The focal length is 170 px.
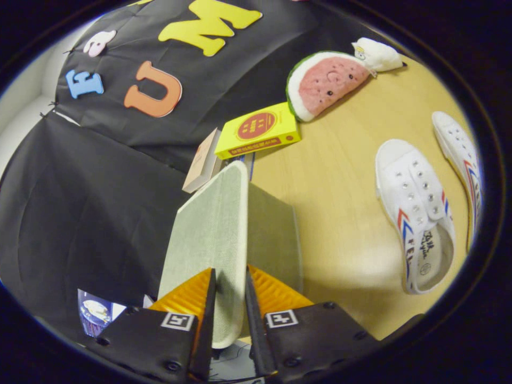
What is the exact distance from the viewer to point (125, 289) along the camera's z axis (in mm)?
648

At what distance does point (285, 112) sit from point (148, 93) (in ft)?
2.224

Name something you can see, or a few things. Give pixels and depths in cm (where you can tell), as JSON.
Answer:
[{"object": "storage box lid", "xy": [215, 229]}, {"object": "yellow box", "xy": [258, 130], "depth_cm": 46.4}, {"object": "tabletop", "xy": [341, 213], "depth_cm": 26.5}, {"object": "small white plush", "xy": [379, 54]}, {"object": "watermelon plush", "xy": [325, 82], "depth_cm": 29.6}]

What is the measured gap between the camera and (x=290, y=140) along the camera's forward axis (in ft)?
1.400

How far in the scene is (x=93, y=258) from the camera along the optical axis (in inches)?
22.91

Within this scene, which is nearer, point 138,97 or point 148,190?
point 138,97

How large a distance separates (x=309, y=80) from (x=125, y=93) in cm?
88.5

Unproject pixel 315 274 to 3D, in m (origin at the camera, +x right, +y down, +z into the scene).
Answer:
(0.104, 0.152, 0.242)

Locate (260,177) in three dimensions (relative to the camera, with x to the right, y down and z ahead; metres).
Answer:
(0.015, -0.046, 0.491)

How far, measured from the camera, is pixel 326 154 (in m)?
0.345

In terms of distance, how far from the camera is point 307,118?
399mm

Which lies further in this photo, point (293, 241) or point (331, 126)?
point (331, 126)

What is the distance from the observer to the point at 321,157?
35.2cm

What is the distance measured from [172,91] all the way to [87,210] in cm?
88.5

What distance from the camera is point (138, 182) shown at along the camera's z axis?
818 mm

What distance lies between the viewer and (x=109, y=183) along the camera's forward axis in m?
0.715

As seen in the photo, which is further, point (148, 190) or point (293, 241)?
point (148, 190)

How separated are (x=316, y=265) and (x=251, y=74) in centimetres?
72.6
